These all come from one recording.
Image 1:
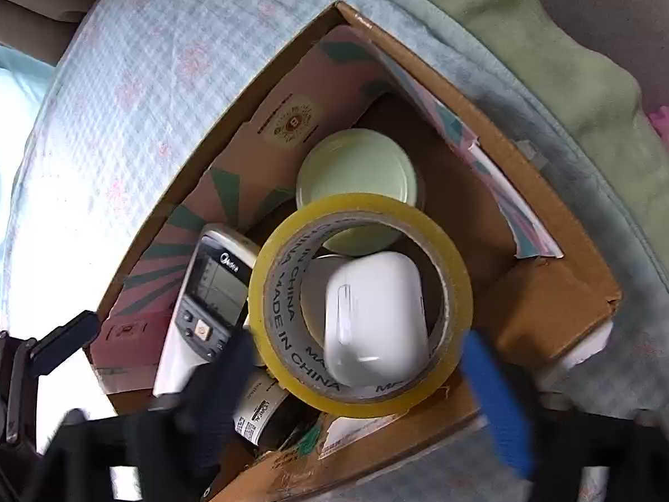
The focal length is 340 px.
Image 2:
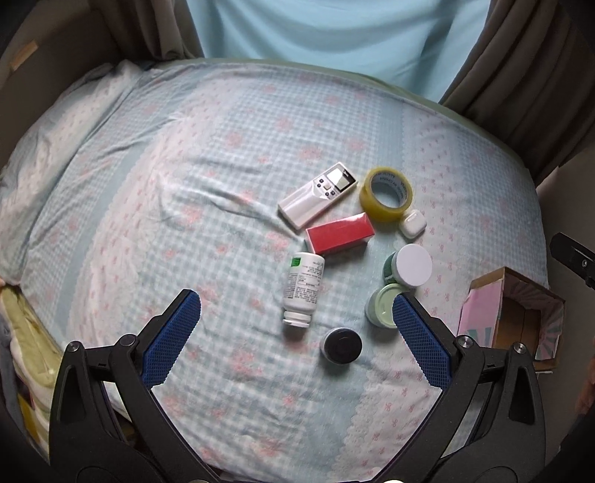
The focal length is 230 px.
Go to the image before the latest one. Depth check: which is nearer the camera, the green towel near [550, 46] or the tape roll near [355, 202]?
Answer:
the tape roll
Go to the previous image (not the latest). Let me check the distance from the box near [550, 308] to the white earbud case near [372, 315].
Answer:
0.076 meters
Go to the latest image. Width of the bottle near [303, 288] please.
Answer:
0.048 meters
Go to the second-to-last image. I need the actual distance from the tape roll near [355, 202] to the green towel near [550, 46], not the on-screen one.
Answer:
0.198 meters
